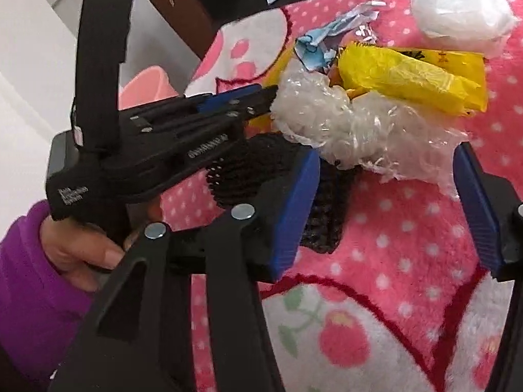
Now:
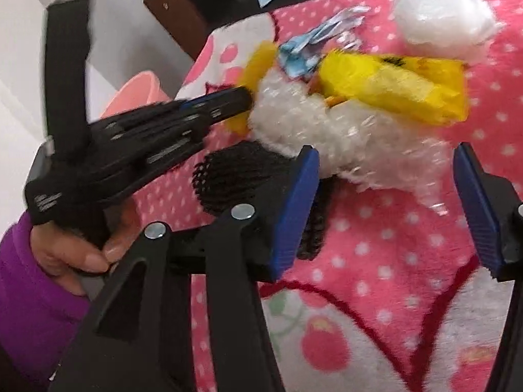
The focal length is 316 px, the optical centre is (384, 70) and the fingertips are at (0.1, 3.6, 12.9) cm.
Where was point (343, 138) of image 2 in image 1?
[366, 128]
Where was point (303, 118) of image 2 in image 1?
[326, 109]
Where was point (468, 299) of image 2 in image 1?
[489, 290]
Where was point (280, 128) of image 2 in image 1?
[302, 119]
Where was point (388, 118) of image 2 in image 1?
[410, 109]
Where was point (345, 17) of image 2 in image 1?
[362, 10]
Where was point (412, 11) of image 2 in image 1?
[430, 6]
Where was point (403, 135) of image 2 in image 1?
[426, 125]
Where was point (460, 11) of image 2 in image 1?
[478, 6]
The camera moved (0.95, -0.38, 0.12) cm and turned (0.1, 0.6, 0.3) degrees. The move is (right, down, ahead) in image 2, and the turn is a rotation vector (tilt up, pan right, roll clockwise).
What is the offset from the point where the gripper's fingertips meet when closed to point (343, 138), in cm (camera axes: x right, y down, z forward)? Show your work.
Match in image 1: (366, 128)
Lens distortion: too large to triangulate
Depth ≈ 14.0 cm
Right of the camera = (x − centre x) × depth / focal length = (343 − 384) × 14.0 / 316 = -1.8 cm
Down from the camera = (y − centre y) × depth / focal length = (138 − 70) × 14.0 / 316 = 3.0 cm
Offset = (right, down, depth) − fingertips = (-1.8, 3.0, 14.0) − (0.1, 3.6, 12.9) = (-1.9, -0.6, 1.1) cm
Between the fingers? maybe
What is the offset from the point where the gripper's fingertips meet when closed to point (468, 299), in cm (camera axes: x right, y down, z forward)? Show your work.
Match in image 1: (489, 290)
Lens distortion: too large to triangulate
Depth ≈ 11.0 cm
Right of the camera ≈ 3.8 cm
Down from the camera ≈ 10.3 cm
Offset = (right, down, depth) − fingertips = (3.8, 10.3, 11.0) − (0.1, 3.6, 12.9) = (3.7, 6.7, -1.9) cm
Between the fingers? no
